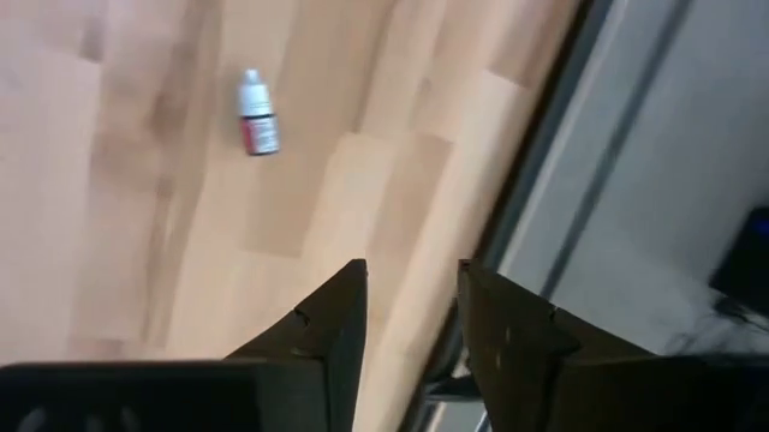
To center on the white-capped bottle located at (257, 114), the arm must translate left.
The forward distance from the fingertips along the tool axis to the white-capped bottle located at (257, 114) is 12.9 centimeters.
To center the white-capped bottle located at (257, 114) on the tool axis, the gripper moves 8.1 centimeters left and 3.1 centimeters up.
